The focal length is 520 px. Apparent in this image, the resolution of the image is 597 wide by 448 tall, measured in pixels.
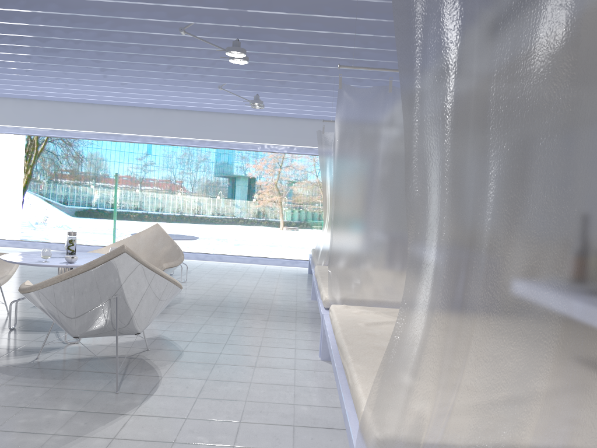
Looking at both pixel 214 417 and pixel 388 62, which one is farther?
pixel 388 62

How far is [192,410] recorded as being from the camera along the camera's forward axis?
8.20ft

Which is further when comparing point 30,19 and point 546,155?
point 30,19

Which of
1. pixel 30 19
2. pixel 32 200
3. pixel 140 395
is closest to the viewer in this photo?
pixel 140 395

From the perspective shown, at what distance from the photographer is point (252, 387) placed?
2.86 meters

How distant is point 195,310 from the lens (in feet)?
15.6

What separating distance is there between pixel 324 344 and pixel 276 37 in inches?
107

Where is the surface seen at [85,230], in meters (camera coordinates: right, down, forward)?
(-4.23, 0.13, 10.29)

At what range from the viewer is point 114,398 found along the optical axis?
2.57m

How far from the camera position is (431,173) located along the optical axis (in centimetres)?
129

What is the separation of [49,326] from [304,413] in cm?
228

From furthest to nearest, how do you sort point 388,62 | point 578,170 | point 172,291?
point 388,62 > point 172,291 > point 578,170

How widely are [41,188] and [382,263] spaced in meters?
8.89

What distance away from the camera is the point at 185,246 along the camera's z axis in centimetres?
1030

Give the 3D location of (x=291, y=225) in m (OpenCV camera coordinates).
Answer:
(-0.15, 0.03, 10.29)

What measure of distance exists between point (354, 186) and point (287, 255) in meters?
6.92

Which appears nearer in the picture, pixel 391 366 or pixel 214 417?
pixel 391 366

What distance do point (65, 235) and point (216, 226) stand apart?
3013 millimetres

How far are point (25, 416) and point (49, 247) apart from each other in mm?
7016

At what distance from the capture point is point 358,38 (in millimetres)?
4566

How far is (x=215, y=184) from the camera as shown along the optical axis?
10253mm

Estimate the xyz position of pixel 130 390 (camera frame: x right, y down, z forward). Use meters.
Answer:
(-0.87, 0.87, 2.70)

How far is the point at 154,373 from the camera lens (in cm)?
298
